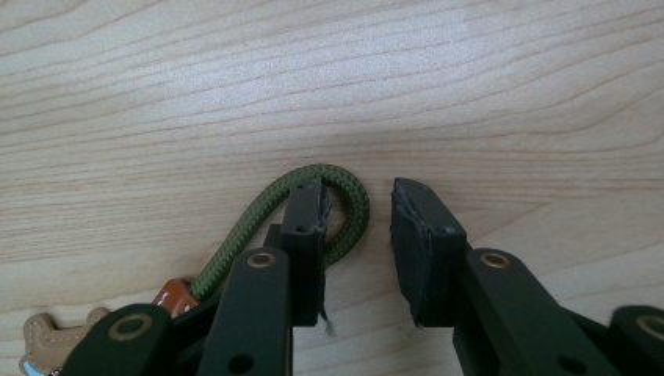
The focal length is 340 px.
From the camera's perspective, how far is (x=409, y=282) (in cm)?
8.2

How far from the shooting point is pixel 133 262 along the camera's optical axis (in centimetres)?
12.3

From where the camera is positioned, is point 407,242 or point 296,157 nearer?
point 407,242

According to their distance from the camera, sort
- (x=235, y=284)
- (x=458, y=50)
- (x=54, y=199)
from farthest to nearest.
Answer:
(x=54, y=199), (x=458, y=50), (x=235, y=284)

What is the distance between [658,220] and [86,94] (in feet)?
0.62

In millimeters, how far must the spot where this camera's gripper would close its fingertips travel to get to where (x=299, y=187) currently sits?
26

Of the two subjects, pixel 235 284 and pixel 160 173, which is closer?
pixel 235 284

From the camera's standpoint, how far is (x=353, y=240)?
4.40 inches

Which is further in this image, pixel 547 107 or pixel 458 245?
pixel 547 107

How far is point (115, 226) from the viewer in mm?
122

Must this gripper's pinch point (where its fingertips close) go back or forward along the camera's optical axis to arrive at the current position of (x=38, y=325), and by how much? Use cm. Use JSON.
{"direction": "forward", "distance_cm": 1.8}

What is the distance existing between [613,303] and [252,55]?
14.1 centimetres

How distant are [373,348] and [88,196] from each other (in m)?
0.12

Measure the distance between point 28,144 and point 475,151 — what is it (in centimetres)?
15.3

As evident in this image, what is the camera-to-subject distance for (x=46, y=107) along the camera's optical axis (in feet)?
0.38

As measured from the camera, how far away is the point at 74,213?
0.401 ft

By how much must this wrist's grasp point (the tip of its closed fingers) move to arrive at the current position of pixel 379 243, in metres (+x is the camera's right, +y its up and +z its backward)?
(0.007, -0.012, -0.001)

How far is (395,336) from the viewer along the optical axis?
0.389 feet

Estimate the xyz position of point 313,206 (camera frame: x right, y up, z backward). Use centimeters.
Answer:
(-0.4, -0.4, -8.0)

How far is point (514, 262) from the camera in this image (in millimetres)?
69

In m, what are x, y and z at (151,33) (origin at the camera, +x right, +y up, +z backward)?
(-0.058, 0.050, -0.109)

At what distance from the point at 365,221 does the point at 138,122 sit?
8.3 centimetres

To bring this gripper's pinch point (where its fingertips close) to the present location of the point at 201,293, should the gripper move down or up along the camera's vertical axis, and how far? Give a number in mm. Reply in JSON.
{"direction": "down", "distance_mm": 27}

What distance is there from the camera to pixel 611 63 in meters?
0.10

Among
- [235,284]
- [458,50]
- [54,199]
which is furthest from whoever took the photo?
[54,199]

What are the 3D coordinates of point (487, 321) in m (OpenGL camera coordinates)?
(0.027, -0.023, -0.058)

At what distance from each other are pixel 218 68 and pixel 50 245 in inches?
3.61
